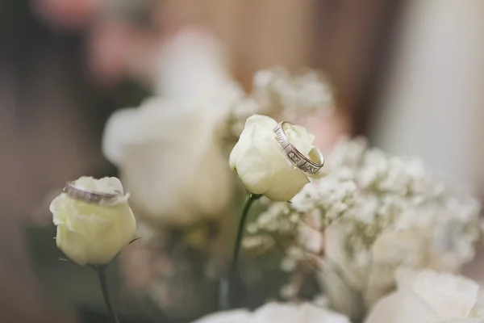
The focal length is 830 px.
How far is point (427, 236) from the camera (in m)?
0.377
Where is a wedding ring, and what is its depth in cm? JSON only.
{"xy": [89, 195], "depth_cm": 28.0}
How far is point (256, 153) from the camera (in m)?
0.293
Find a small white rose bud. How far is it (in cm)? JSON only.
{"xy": [270, 159], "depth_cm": 29.1}
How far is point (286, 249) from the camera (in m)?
0.366
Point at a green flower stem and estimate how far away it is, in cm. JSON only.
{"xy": [235, 255], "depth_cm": 35.1}
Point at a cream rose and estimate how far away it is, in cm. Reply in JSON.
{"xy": [172, 157], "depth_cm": 39.3}
